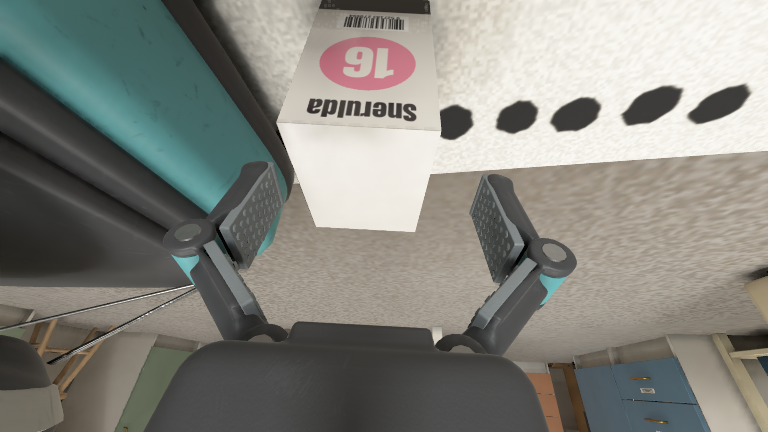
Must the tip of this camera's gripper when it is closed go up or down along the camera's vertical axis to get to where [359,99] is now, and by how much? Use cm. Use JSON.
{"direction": "up", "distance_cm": 5.1}

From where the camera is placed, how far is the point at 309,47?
0.586 ft

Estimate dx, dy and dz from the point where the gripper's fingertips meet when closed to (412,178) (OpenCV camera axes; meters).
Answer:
(0.021, -0.010, 0.039)

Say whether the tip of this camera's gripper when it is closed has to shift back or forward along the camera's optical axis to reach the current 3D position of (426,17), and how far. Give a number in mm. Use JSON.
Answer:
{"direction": "forward", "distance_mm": 69}

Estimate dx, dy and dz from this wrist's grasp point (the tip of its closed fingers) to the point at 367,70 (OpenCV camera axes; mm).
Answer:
(-7, -75, 31)

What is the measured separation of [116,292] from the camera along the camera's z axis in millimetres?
1124

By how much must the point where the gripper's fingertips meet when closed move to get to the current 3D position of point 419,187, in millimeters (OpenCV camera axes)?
(27, -5, 46)

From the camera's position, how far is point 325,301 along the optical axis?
3.578 feet

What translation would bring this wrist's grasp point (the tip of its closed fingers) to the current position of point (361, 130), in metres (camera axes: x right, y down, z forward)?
(-0.009, -0.031, 0.007)

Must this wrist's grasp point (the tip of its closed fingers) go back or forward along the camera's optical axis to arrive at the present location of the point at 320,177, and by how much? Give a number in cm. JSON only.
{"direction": "forward", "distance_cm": 4.2}

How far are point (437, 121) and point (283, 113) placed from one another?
3.20 inches

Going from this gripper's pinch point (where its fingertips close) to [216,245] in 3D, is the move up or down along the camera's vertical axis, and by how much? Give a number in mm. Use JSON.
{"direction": "down", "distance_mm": 24}

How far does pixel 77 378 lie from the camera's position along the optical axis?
2.148 m

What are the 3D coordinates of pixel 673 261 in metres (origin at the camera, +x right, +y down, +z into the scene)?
(0.661, 0.104, 0.625)

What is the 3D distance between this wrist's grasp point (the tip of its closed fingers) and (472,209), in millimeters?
49

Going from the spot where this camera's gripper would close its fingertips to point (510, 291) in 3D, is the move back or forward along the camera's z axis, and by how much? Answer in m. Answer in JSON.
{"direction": "back", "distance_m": 0.055}

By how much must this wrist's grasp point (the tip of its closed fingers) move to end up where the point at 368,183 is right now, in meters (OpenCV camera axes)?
(-0.007, -0.007, 0.045)

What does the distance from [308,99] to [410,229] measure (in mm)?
128

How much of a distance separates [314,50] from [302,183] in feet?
0.282

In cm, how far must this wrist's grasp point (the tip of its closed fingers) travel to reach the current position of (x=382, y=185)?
4.7
